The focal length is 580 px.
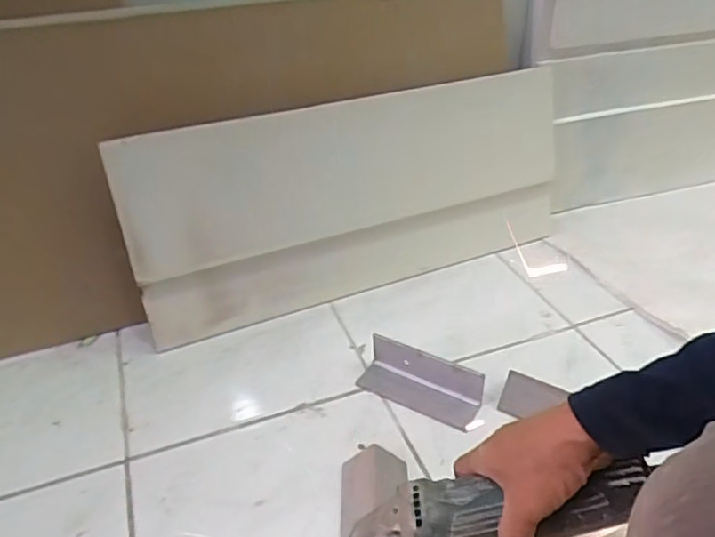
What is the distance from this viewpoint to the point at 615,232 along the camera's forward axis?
0.978 meters

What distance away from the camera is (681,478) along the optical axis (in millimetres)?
216

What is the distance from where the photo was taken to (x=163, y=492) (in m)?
0.619

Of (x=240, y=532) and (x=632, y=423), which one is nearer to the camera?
(x=632, y=423)

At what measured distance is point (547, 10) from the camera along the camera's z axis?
0.871 metres

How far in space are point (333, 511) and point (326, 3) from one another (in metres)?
0.635

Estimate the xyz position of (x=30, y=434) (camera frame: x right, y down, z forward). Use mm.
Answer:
(-390, 198, 697)

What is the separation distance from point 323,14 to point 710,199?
2.397 ft

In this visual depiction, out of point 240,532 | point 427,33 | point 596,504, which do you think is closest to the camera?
point 596,504

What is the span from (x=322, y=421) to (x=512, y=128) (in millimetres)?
545

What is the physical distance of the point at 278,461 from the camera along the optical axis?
0.648 m

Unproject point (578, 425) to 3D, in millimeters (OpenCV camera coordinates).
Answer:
(155, 110, 410)

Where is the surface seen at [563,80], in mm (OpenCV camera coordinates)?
(320, -292, 908)

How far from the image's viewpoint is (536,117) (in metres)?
0.929

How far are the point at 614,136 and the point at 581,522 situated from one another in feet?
2.420

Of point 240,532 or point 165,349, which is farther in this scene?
point 165,349

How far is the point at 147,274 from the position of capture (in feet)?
2.491

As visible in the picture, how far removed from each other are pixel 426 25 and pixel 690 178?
1.918 feet

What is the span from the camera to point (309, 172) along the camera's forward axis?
829 millimetres

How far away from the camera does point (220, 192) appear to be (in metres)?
0.789

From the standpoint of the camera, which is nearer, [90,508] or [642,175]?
[90,508]

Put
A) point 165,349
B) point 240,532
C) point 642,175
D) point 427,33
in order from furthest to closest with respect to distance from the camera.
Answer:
point 642,175, point 427,33, point 165,349, point 240,532

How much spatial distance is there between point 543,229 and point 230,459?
2.052ft
